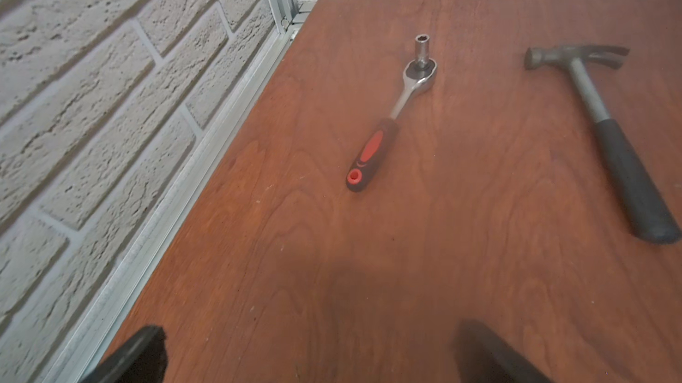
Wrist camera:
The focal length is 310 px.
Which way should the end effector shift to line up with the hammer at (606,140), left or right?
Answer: right
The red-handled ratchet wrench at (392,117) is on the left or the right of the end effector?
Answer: right
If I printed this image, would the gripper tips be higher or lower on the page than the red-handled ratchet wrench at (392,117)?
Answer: lower
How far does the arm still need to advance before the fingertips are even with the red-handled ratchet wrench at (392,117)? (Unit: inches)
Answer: 7.5 inches
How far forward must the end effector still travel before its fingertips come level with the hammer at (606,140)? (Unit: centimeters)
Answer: 12.7 centimeters
